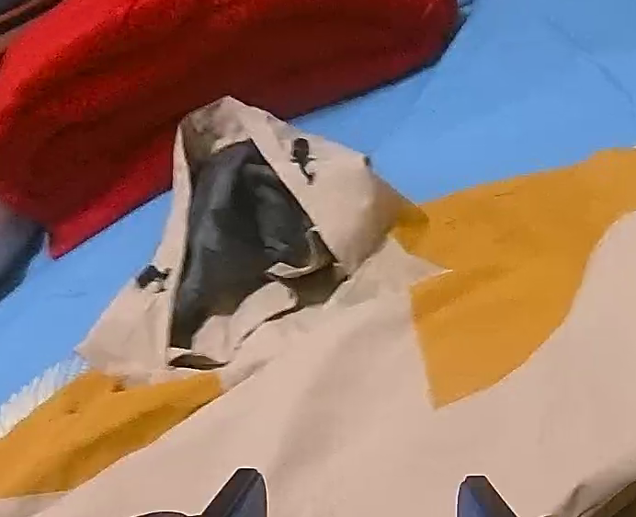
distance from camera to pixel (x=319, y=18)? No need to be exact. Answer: 70cm
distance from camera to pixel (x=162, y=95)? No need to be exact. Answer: 74cm
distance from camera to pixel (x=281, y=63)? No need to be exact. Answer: 73cm
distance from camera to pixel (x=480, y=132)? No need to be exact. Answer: 58cm
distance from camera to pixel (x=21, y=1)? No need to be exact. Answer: 78cm
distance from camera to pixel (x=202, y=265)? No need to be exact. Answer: 51cm
